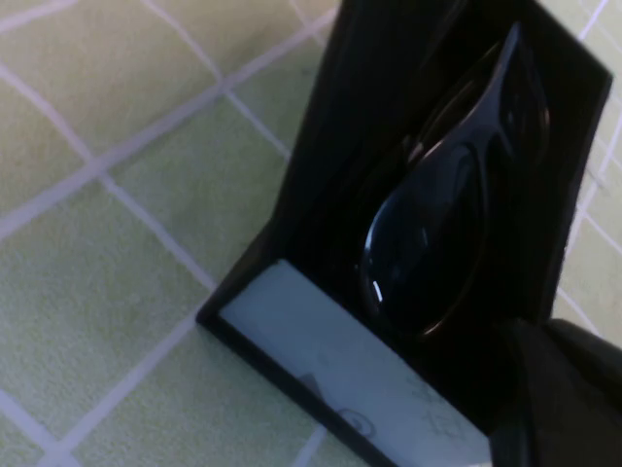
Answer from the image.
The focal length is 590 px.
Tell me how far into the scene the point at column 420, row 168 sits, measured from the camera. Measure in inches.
It's 6.3 inches away.
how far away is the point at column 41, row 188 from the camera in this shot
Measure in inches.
It's about 4.9 inches away.
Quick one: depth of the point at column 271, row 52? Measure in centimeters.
Roughly 17.9 centimeters from the viewpoint.
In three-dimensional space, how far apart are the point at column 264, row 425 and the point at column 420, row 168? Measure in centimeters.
Estimated: 7.9 centimeters.
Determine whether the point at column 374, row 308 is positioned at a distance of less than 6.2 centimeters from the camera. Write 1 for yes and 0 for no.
0
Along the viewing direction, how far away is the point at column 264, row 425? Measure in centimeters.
Somewhere near 12.9 centimeters.
